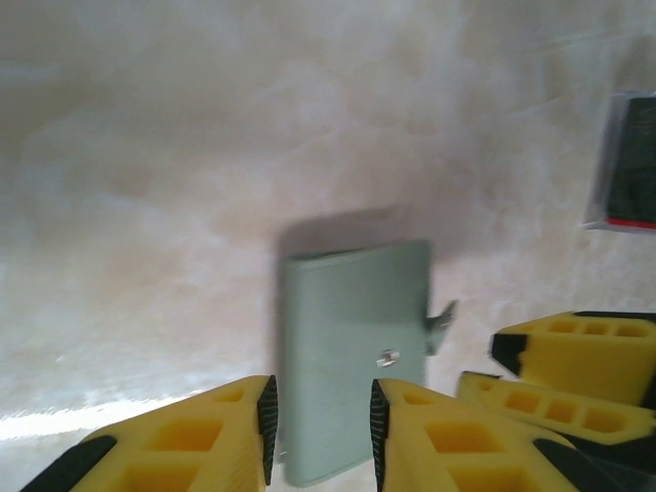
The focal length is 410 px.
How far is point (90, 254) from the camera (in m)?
0.12
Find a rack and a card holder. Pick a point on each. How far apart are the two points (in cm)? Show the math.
Rack: at (627, 164), depth: about 30.4 cm
Card holder: at (354, 359), depth: about 18.1 cm
Difference across the image: about 24.7 cm
Depth difference = 30.4 - 18.1 = 12.3 cm
Total distance = sqrt(difference across the image^2 + depth difference^2) = sqrt(24.7^2 + 12.3^2) = 27.6 cm
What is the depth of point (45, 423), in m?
0.13
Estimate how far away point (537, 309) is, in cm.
30.4
